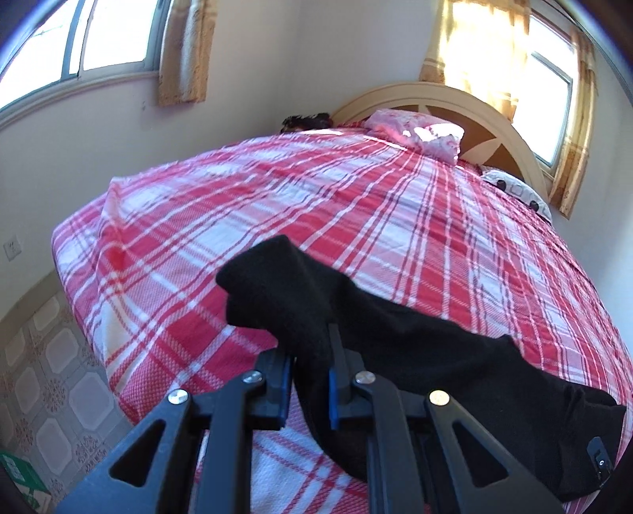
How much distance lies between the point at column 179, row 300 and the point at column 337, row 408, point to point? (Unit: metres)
0.169 metres
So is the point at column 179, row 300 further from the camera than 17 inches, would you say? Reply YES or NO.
NO
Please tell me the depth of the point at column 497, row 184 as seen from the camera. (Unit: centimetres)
104.6 centimetres
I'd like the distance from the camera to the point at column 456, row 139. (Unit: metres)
1.006 metres
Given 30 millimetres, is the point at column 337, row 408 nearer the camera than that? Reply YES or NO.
NO
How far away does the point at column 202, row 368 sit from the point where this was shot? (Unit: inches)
5.8 inches
